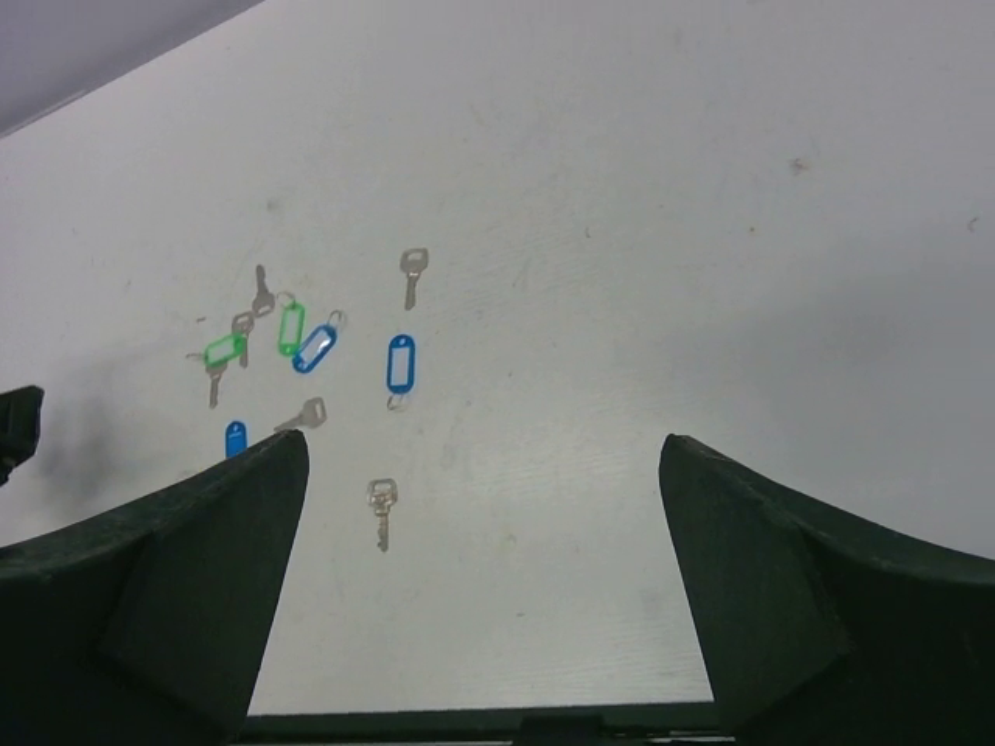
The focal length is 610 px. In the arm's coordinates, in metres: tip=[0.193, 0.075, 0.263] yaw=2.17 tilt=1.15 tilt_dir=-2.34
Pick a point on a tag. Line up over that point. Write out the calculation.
Tag: at (316, 347)
Where the gripper would land: (655, 493)
Gap right in the picture ≈ -0.275 m
Gap up in the picture ≈ 0.125 m
Picture right, in the arm's axes = (cos(yaw), sin(yaw)) = (cos(2.17), sin(2.17)) = (-0.564, 0.826)
Picture up, in the arm's axes = (-sin(yaw), cos(yaw)) = (-0.826, -0.564)
Move = gap right × picture right + gap up × picture up = -0.275 × (-0.564, 0.826) + 0.125 × (-0.826, -0.564) = (0.052, -0.298) m
Target = tip + move = (0.193, 0.075) + (0.052, -0.298) = (0.245, -0.223) m
Length of the move = √(0.052² + (-0.298)²) = 0.303 m
Lined up before the move (within 0.02 m)? 0.303 ≥ 0.02, so no
